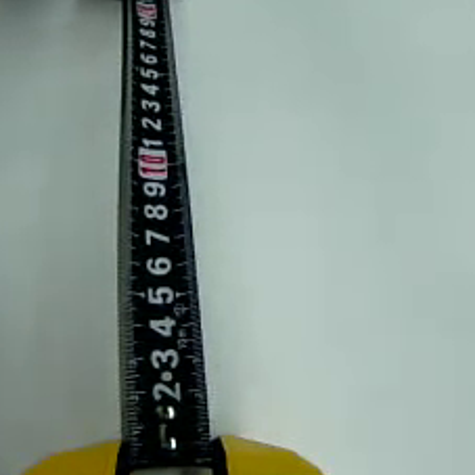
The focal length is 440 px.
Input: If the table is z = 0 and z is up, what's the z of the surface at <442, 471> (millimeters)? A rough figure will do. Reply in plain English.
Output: It's 0 mm up.
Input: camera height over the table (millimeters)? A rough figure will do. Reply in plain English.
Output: It's 144 mm up.
